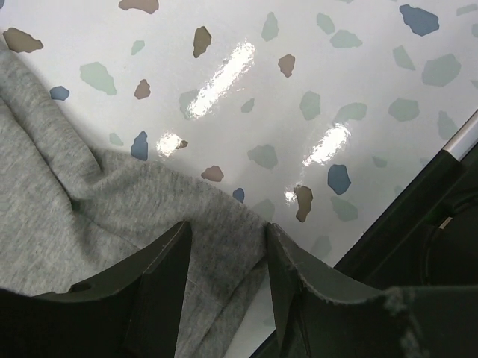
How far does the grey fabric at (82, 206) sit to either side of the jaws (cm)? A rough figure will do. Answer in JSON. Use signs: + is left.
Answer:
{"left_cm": 7}
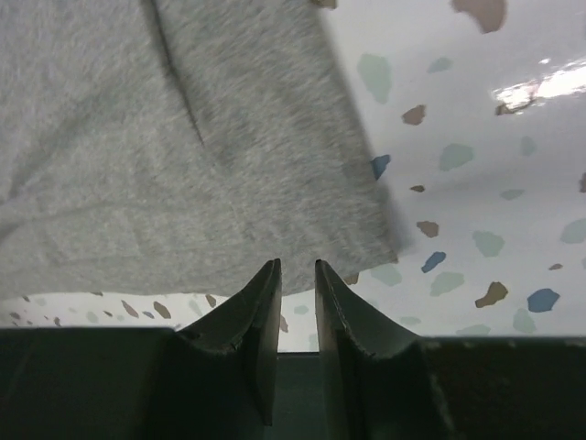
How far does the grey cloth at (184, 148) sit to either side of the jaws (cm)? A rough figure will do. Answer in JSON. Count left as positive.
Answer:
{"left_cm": 6}
